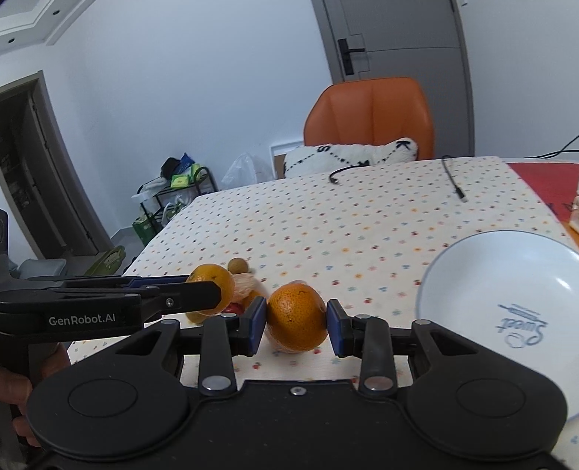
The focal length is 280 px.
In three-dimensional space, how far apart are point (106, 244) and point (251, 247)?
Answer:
2.75 m
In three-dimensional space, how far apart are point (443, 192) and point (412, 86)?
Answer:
0.55 m
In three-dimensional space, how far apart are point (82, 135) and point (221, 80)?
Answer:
1.62 m
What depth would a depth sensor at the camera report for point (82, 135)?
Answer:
2.00 m
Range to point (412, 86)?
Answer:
0.73 m
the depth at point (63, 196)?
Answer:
2.14 m
